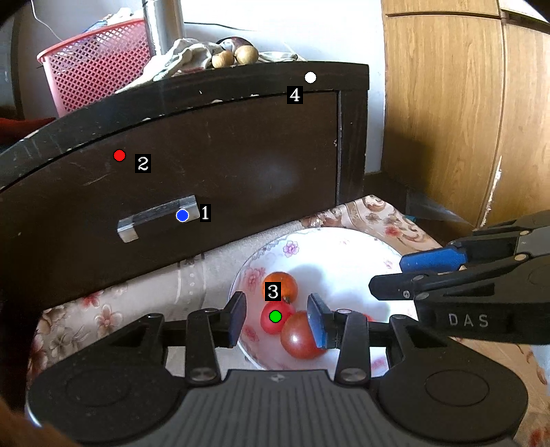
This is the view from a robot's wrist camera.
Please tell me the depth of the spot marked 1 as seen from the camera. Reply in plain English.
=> Roughly 25.0 cm.
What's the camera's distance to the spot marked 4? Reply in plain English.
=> Maybe 23.4 cm.
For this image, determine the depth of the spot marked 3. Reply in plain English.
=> The camera is 21.3 cm from the spot marked 3.
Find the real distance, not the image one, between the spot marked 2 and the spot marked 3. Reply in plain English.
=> ~21.1 cm
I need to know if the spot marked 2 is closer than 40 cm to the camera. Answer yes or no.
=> yes
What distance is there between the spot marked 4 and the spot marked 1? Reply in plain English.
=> Around 20.1 cm, point to point.
